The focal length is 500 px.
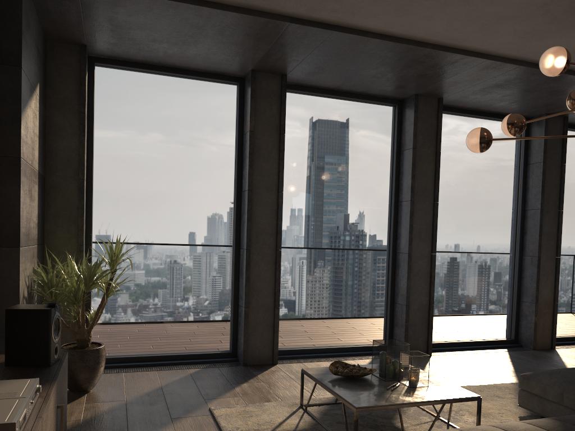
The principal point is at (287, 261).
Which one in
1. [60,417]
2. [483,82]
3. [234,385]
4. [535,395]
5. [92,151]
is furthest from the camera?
[483,82]

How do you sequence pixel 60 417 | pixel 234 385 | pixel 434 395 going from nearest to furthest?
pixel 60 417, pixel 434 395, pixel 234 385

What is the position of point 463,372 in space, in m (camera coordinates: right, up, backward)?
(1.82, -1.16, -5.14)

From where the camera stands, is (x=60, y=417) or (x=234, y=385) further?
(x=234, y=385)

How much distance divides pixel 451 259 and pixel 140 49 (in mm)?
4257

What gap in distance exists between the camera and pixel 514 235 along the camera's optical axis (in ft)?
21.5

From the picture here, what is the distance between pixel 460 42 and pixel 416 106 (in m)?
1.35

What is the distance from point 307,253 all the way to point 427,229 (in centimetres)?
145

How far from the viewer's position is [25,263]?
355cm

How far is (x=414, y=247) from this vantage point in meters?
5.74

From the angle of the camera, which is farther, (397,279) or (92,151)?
(397,279)

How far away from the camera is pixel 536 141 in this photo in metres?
6.36

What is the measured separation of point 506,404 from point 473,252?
8.76 feet

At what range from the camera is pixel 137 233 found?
4.98 meters

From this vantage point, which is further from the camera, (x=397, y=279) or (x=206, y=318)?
(x=397, y=279)

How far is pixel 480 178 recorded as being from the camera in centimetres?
632

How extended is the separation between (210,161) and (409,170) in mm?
2261

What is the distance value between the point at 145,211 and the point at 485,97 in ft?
13.1

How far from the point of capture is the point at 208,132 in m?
5.16

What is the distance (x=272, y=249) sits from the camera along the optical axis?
17.0 feet

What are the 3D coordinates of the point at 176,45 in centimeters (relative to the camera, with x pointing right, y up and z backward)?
(-99, 191, -440)

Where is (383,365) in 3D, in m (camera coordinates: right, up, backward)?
(0.70, -0.75, -3.58)

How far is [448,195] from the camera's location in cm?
617
